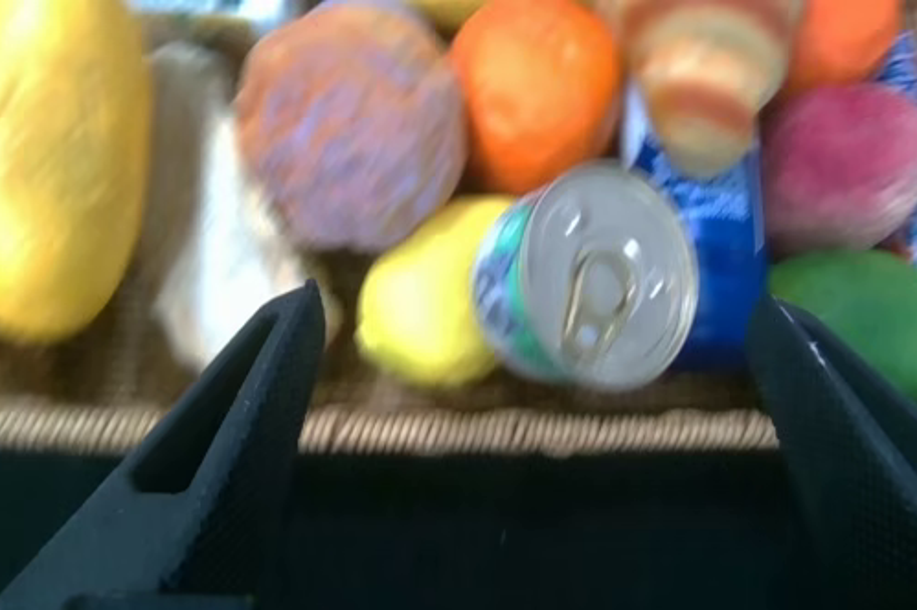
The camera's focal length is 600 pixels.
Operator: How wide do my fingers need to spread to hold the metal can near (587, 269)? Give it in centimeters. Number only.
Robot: 6.2
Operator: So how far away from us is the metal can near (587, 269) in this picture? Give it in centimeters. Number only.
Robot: 16.3
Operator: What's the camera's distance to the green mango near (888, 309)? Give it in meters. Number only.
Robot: 0.205
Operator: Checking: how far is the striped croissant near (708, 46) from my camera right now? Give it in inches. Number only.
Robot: 7.0
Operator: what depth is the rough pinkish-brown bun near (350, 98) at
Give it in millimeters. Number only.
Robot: 165
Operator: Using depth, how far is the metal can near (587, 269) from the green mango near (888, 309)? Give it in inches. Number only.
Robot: 4.7
